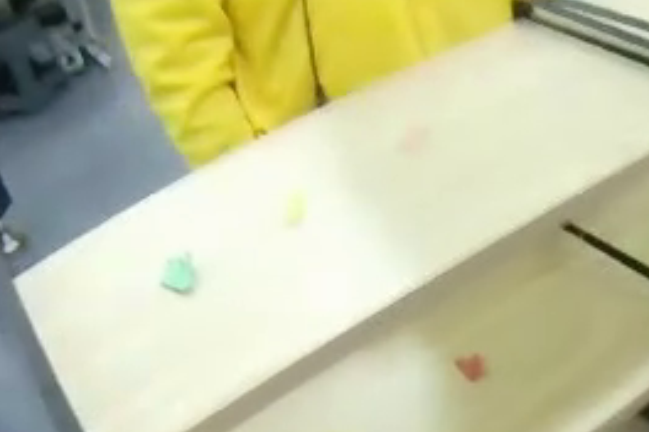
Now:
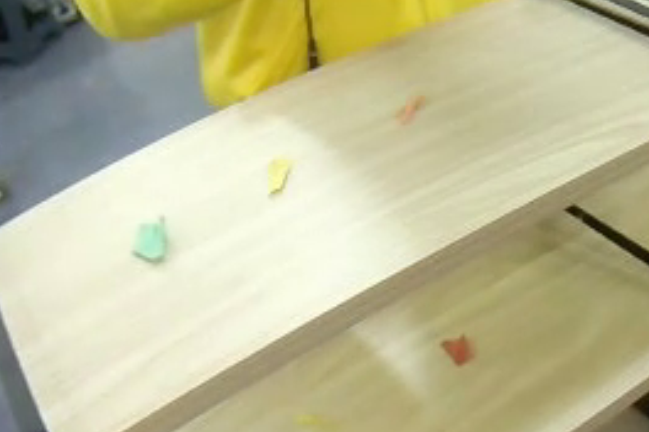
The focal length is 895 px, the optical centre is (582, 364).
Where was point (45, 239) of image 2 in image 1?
[78, 276]
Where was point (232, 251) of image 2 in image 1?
[255, 279]
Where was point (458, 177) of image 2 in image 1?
[461, 202]
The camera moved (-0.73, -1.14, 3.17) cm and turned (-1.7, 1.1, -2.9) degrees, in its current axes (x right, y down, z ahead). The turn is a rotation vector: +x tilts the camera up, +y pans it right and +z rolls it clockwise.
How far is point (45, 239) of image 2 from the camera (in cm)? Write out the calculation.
Match in image 1: (78, 276)
Lens distortion: too large to triangulate
Depth by eye ≈ 39.7 cm
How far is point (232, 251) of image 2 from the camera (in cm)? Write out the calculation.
Match in image 1: (255, 279)
Lens distortion: too large to triangulate
Depth by eye ≈ 38.4 cm
